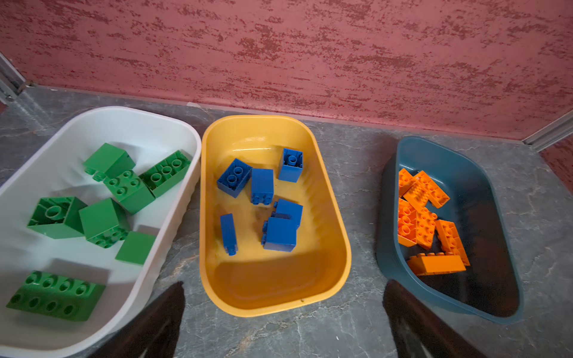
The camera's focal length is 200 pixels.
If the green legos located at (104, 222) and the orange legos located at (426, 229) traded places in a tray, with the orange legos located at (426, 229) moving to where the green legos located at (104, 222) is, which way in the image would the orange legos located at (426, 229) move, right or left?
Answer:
left
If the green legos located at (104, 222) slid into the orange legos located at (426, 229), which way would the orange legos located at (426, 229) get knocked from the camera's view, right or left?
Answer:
right
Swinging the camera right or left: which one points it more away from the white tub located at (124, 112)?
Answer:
right
